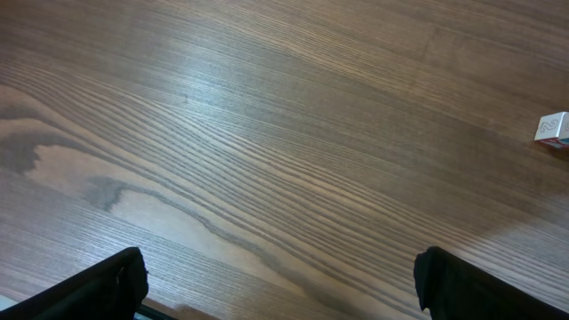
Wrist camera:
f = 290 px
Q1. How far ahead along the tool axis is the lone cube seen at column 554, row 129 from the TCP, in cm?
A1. Around 23.0cm forward.

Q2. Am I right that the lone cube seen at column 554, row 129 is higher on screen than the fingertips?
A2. Yes.

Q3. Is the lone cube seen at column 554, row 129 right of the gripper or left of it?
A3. Right, judging by the image.

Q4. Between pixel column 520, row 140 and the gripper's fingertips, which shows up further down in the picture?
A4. In the picture, the gripper's fingertips appear further down.

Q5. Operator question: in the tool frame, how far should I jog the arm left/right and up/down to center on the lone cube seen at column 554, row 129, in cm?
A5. Move the gripper 29.8cm right and 3.6cm down.

